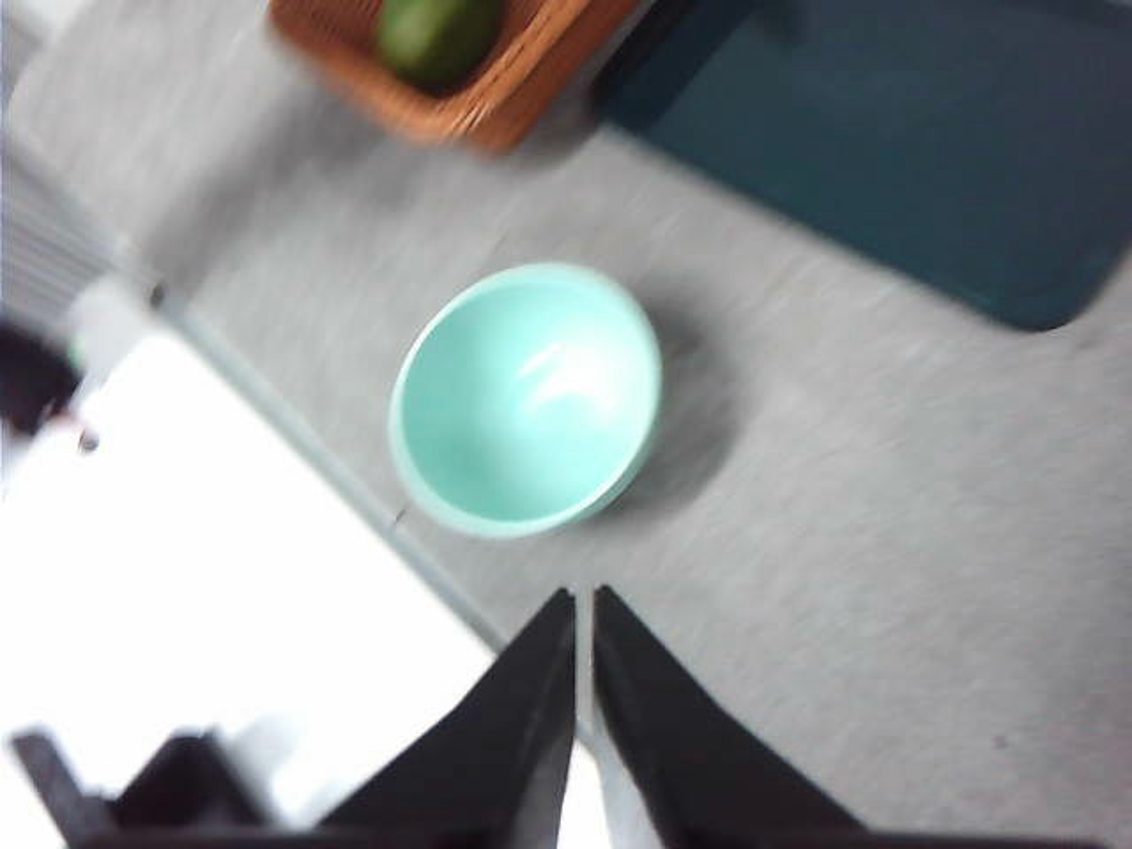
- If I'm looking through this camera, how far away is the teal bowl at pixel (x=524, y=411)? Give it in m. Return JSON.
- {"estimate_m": 0.387}
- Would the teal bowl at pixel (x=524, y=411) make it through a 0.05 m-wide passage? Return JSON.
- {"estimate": false}
